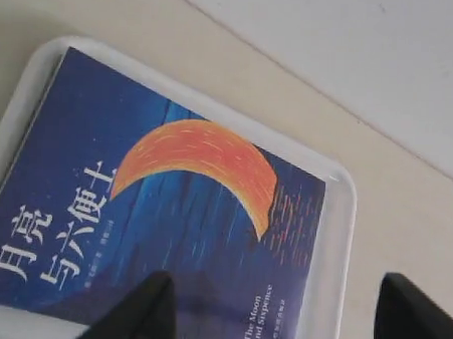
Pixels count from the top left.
**Question:** how far sideways is the blue book from the tool tip
[centimeters] Round it. Leave out the unit. Use signs: + is left.
**Answer:** 9

**Question:** Tell me whether the jaws would still fall short of the blue book once pushed 40 centimeters along their axis. (Y/N)
**Answer:** N

